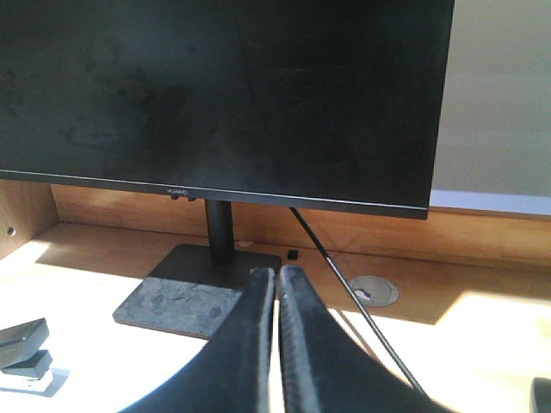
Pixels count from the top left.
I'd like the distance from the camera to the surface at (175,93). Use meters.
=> 0.447 meters.
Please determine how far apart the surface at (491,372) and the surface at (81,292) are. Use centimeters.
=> 51.0 centimeters.
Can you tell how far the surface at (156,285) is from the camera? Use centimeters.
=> 58.5 centimeters.
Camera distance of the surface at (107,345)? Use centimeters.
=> 48.7 centimeters.
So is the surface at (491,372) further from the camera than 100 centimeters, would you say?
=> No.
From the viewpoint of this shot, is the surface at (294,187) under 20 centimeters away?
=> No.
